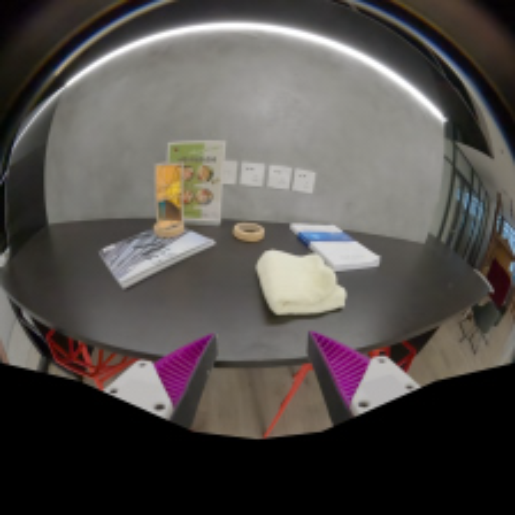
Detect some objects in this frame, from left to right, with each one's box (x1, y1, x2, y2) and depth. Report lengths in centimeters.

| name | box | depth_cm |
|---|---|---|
| green poster | [168, 140, 225, 223] | 62.2 |
| white wall socket | [223, 161, 237, 184] | 68.9 |
| tape roll | [232, 223, 264, 241] | 69.5 |
| white wall socket | [239, 161, 264, 186] | 70.9 |
| cream cloth | [255, 251, 347, 315] | 39.8 |
| red metal chair | [264, 363, 313, 439] | 69.6 |
| white wall socket | [267, 166, 292, 189] | 72.7 |
| blue and white book | [290, 223, 382, 271] | 63.5 |
| white wall socket | [292, 168, 315, 193] | 74.0 |
| red metal chair | [368, 340, 416, 372] | 51.5 |

